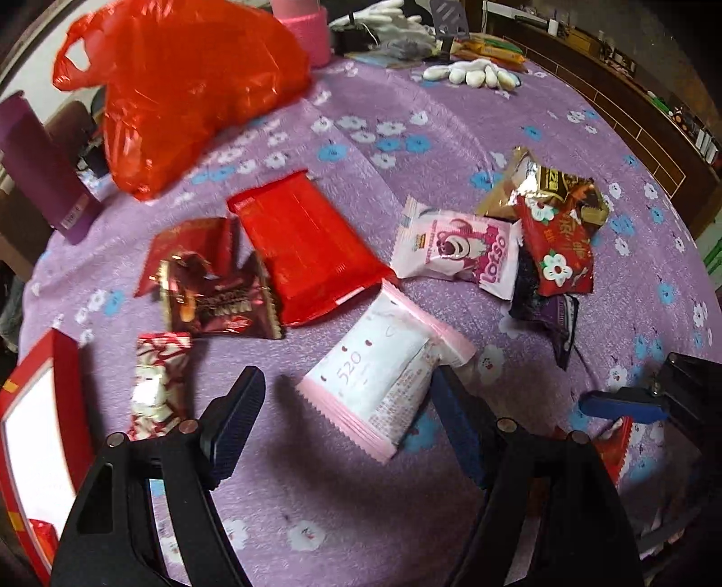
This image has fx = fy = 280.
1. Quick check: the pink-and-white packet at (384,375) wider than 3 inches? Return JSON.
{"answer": false}
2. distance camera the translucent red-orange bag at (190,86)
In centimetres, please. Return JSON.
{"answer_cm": 17.2}
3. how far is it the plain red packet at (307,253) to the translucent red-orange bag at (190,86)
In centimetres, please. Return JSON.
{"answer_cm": 21.6}
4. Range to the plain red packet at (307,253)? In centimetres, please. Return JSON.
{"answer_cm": 14.5}
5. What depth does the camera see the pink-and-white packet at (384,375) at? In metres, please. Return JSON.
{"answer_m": 0.116}
